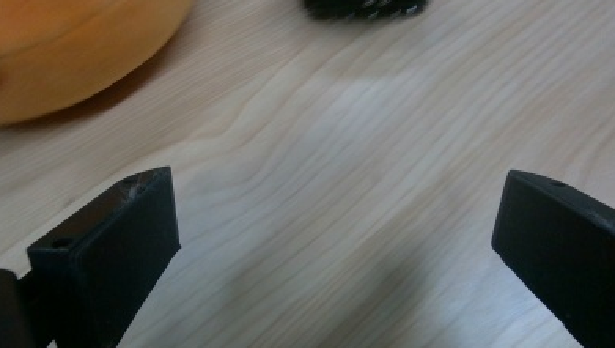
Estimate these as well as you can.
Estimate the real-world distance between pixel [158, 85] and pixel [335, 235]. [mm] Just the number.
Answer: 106
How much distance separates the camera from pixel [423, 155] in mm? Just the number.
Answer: 140
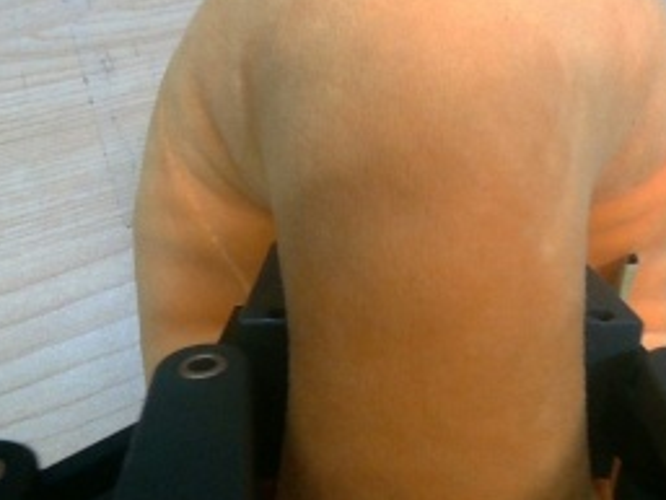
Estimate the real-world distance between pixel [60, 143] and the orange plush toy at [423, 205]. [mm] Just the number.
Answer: 168
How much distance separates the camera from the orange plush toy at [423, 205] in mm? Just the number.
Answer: 66
